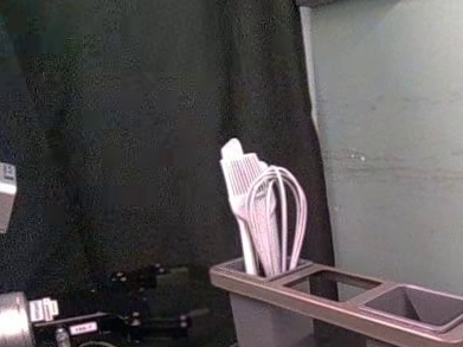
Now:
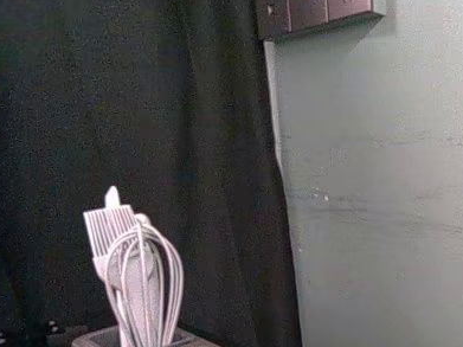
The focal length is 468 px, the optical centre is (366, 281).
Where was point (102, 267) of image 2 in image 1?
[241, 204]
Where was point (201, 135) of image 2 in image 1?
[244, 100]
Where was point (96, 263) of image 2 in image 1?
[233, 201]
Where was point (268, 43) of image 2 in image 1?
[303, 8]
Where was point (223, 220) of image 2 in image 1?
hidden
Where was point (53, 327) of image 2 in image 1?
[160, 269]
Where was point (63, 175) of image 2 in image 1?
[122, 141]
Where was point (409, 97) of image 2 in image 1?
[445, 58]
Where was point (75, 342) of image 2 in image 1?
[213, 270]
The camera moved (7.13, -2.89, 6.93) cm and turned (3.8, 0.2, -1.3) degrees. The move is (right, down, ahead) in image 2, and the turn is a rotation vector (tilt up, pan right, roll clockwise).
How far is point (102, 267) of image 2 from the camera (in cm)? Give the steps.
Same point in image 1: (241, 204)
Lens distortion: small
Corrected for the turn = (241, 204) rotated by (-3.8, -0.2, 1.3) degrees = (242, 233)
Disparity in x = 242 - 102 = 140 px
Pixels from centre = 242 - 366 = -124 px
Depth = (focal length * move right - pixels from centre * move ahead) / disparity = (468 * 7.13 - (-124) * 6.93) / 140 = (3336.84 - (-859.32)) / 140 = 4196.16 / 140 = 30.0 cm
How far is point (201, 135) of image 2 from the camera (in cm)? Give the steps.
Same point in image 1: (244, 100)
Lens distortion: small
Corrected for the turn = (244, 100) rotated by (-3.8, -0.2, 1.3) degrees = (249, 132)
Disparity in x = 249 - 201 = 48 px
Pixels from centre = 249 - 366 = -117 px
Depth = (focal length * move right - pixels from centre * move ahead) / disparity = (468 * 7.13 - (-117) * 6.93) / 48 = (3336.84 - (-810.81)) / 48 = 4147.65 / 48 = 86.4 cm
